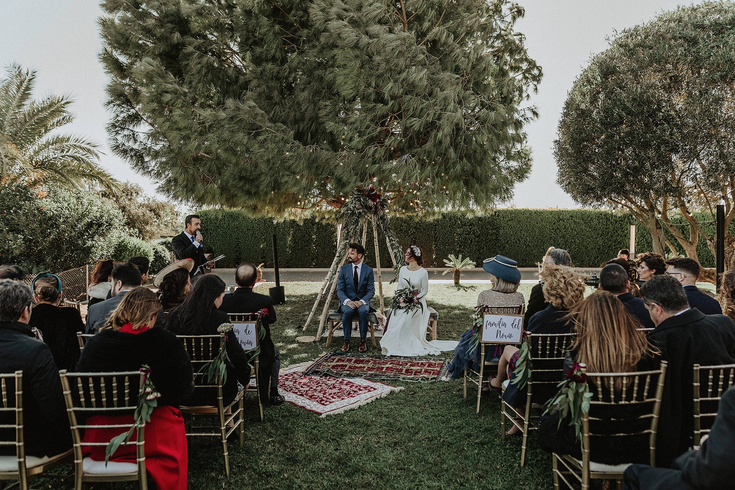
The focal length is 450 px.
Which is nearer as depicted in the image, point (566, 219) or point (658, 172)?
point (658, 172)

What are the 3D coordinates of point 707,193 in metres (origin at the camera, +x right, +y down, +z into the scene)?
(7.64, -1.16, 10.06)

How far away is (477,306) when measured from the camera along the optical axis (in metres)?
4.88

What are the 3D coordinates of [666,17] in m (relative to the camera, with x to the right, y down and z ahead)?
(6.92, -5.28, 10.37)

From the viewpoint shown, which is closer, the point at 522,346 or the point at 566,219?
the point at 522,346

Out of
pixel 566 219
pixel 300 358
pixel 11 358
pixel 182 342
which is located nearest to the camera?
pixel 11 358

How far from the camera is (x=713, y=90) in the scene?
367 inches

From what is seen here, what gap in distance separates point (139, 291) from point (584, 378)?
2.67 metres

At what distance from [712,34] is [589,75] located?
2.40 meters

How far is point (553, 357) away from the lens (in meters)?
3.47

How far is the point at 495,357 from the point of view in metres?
4.66

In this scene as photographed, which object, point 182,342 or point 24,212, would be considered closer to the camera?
point 182,342

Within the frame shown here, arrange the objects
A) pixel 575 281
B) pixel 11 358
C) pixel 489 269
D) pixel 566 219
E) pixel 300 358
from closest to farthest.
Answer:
1. pixel 11 358
2. pixel 575 281
3. pixel 489 269
4. pixel 300 358
5. pixel 566 219

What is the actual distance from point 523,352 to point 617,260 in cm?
320

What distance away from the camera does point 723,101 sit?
30.6ft

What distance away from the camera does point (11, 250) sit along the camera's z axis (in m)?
8.98

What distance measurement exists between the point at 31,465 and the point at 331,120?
20.4 ft

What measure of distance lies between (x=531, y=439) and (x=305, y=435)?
203cm

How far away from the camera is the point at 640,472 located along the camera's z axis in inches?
81.4

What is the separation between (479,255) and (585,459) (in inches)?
608

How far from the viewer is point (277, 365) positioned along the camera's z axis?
4910 mm

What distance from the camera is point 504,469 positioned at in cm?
344

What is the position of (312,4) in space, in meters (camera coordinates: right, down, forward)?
(-0.91, -4.01, 7.47)
